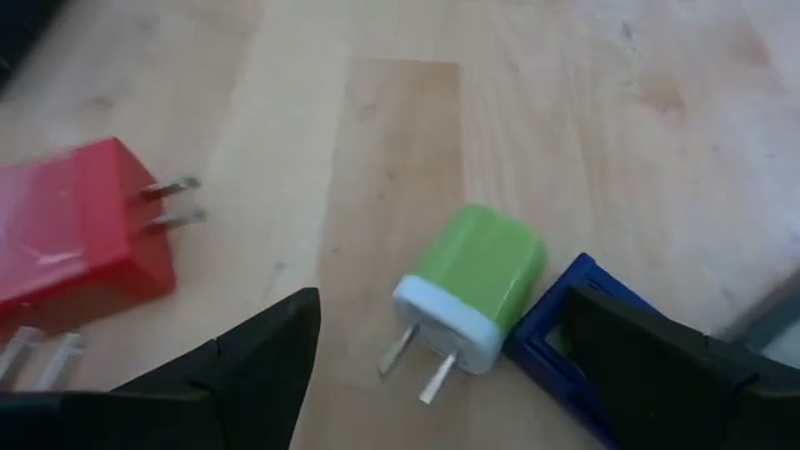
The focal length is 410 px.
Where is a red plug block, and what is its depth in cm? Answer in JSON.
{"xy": [84, 220], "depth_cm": 10.8}
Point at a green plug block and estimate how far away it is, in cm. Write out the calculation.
Pixel: (463, 293)
Endpoints: (406, 275), (507, 331)
Size in pixels = √((507 - 406)² + (331 - 275)²) = 115 px
Real size ≈ 2.8 cm
Distance = focal length · real size / size in pixels = 410 · 2.8 / 115 = 10.0 cm
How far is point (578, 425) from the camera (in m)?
0.108
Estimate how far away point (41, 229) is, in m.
0.106
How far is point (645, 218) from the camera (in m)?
0.140
